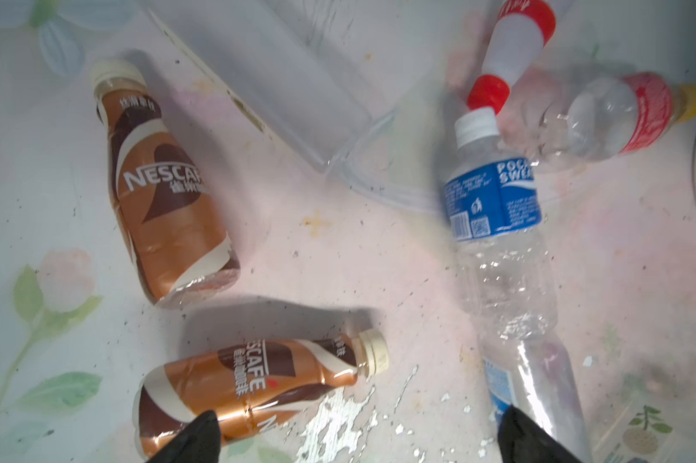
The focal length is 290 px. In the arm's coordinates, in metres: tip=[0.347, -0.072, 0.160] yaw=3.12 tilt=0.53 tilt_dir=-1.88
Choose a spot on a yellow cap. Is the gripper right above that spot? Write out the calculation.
Yellow cap: pixel (693, 91)
Going straight down, the gripper lands at: (331, 320)
Gap right in the picture ≈ 0.306 m
Gap up in the picture ≈ 0.182 m
Picture right, in the arm's axes = (cos(yaw), sin(yaw)) = (cos(3.12), sin(3.12)) = (-1.000, 0.022)
Picture up, in the arm's axes = (-sin(yaw), cos(yaw)) = (-0.022, -1.000)
Move = gap right × picture right + gap up × picture up = 0.306 × (-1.000, 0.022) + 0.182 × (-0.022, -1.000) = (-0.310, -0.175) m
Goal = tip + move = (0.347, -0.072) + (-0.310, -0.175) = (0.037, -0.247) m
Distance to move = √((-0.310)² + (-0.175)²) = 0.356 m
Lined up (within 0.02 m)? 0.356 ≥ 0.02, so no
